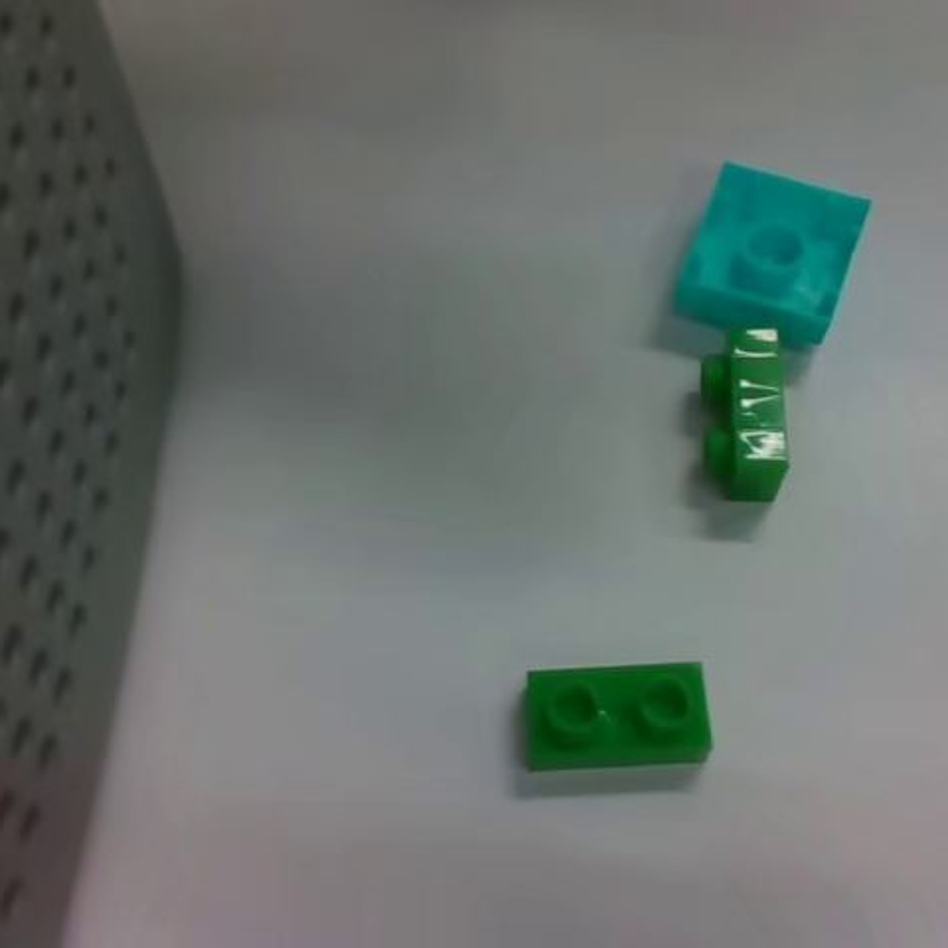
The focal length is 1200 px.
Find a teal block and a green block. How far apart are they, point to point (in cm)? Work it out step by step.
Teal block: at (769, 257), depth ≈ 25.0 cm
Green block: at (632, 715), depth ≈ 20.6 cm
Difference in the image plane ≈ 9.3 cm
Depth difference = 25.0 - 20.6 = 4.4 cm
Total distance = sqrt(difference in the image plane^2 + depth difference^2) = sqrt(9.3^2 + 4.4^2) = 10.3 cm
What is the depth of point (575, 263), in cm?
25.9
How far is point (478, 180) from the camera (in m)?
0.27
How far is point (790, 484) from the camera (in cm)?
23.5
